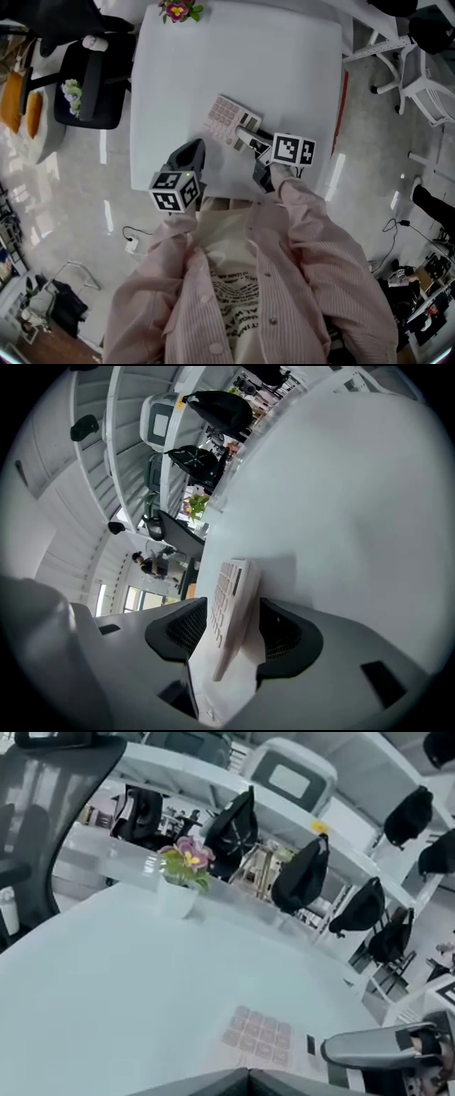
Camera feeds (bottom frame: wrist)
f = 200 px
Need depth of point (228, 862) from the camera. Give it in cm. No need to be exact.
Approximately 63 cm.
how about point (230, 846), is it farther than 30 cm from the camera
yes
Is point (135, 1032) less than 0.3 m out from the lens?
yes
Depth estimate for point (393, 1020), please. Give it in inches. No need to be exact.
Maybe 30 in.
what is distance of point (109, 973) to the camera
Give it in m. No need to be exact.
The camera is 0.20 m from point (109, 973).
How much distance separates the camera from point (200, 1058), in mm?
Maybe 141 mm.
